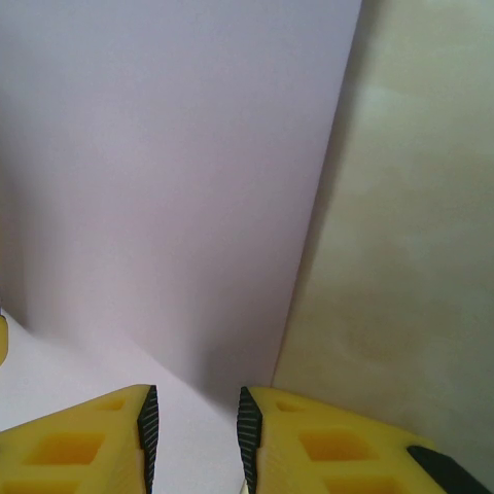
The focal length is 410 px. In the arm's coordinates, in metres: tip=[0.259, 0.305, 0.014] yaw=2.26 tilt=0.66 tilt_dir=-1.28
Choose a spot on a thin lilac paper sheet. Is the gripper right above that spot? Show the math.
Thin lilac paper sheet: pixel (164, 126)
Where the gripper would land: (213, 395)
Gap right in the image: about -0.013 m
Gap up in the image: about 0.063 m
Image right, in the arm's axes = (cos(yaw), sin(yaw)) = (cos(2.26), sin(2.26)) = (-0.636, 0.772)
Image up, in the arm's axes = (-sin(yaw), cos(yaw)) = (-0.772, -0.636)
Move = gap right * image right + gap up * image up = -0.013 * (-0.636, 0.772) + 0.063 * (-0.772, -0.636) = (-0.040, -0.050) m
New position = tip + move = (0.259, 0.305) + (-0.040, -0.050) = (0.219, 0.255) m
Distance to move = sqrt((-0.040)^2 + (-0.050)^2) = 0.064 m
Lined up (within 0.02 m)? 0.064 >= 0.02, so no
